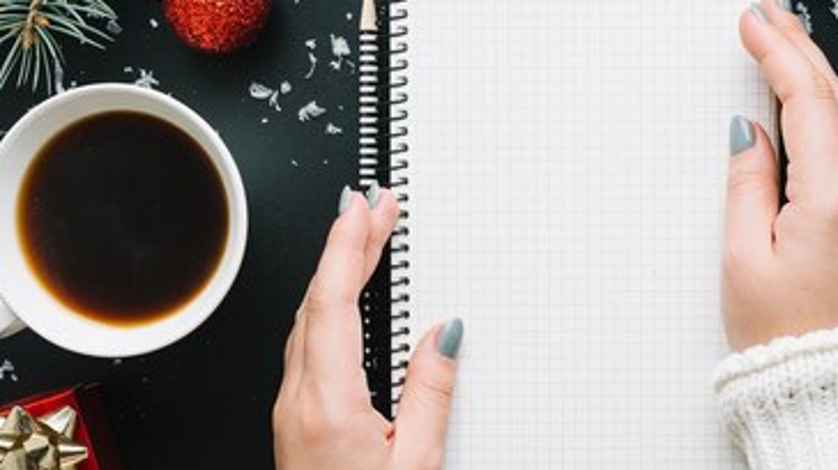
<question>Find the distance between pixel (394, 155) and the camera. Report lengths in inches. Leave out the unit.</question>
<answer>23.9</answer>
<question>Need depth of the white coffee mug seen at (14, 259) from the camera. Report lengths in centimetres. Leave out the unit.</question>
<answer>57.5</answer>
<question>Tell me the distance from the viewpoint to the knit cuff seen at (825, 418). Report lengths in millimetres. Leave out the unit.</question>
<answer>553</answer>
